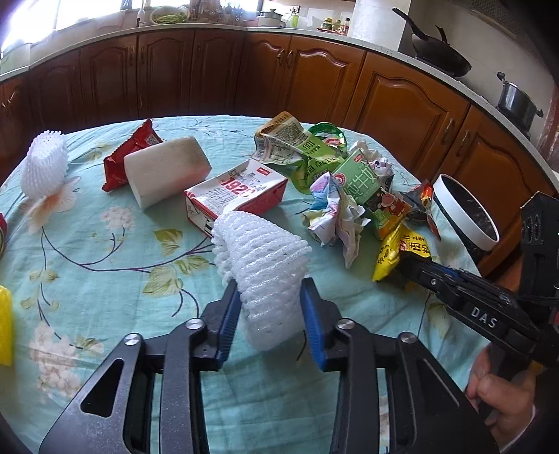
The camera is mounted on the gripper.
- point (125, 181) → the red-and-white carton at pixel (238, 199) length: 13.6 centimeters
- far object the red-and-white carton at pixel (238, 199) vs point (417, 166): Point (417, 166)
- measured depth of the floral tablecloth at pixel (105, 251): 14.3 centimeters
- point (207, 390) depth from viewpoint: 9.7 centimeters
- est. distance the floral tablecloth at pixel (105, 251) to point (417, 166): 91.0 centimeters
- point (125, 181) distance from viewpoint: 19.2 centimeters
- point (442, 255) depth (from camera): 21.0 centimeters
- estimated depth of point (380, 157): 27.6 centimeters
